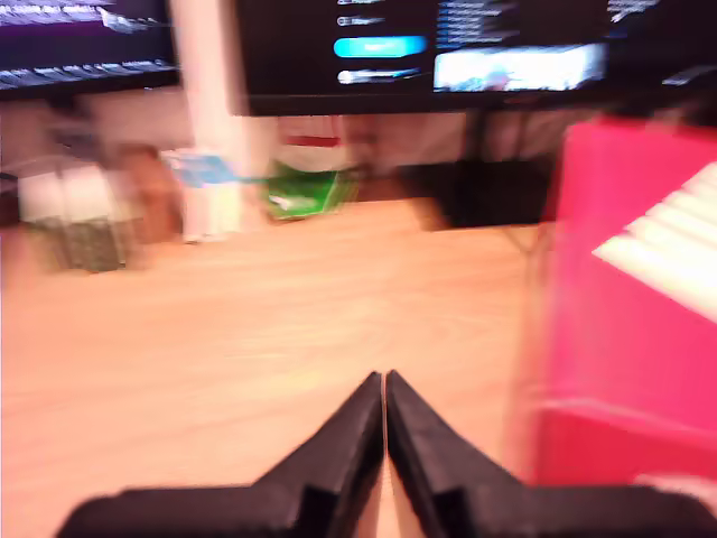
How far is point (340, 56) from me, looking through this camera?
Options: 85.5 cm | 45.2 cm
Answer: 45.2 cm
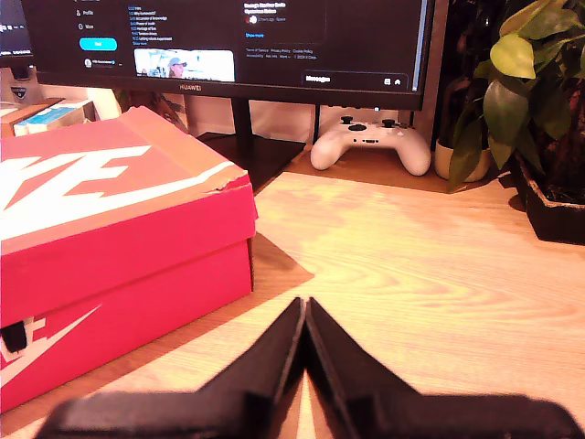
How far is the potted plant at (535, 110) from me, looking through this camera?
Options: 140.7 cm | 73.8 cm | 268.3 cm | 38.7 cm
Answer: 38.7 cm
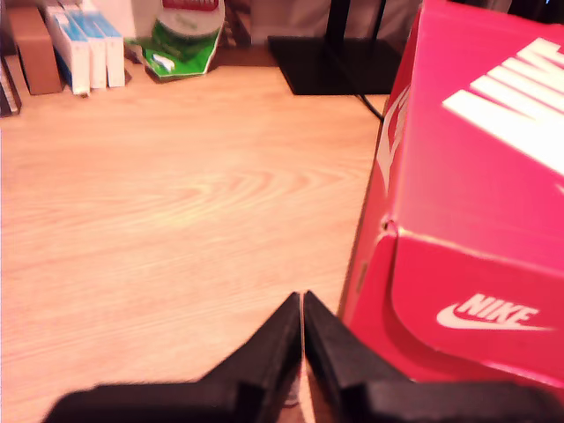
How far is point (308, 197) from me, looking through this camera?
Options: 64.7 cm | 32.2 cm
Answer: 32.2 cm
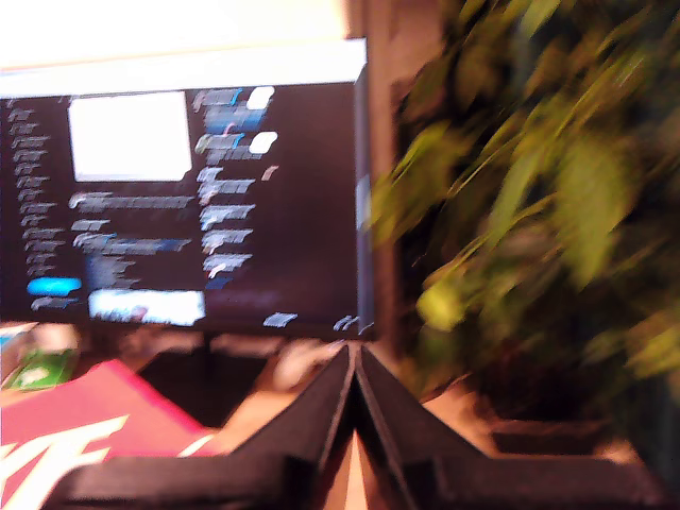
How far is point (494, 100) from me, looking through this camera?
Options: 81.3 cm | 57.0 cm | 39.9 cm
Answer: 57.0 cm
